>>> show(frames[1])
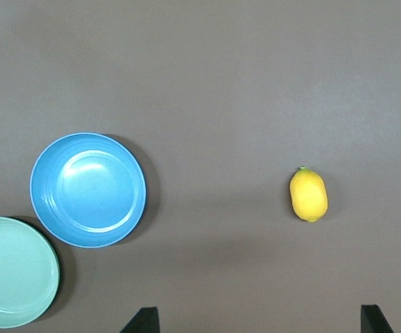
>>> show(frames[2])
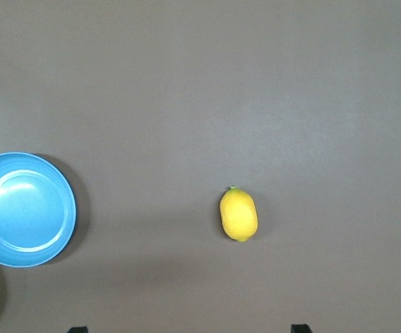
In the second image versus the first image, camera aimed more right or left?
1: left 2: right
2
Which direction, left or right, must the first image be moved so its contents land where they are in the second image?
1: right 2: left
2
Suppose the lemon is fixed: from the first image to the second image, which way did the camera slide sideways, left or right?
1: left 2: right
2
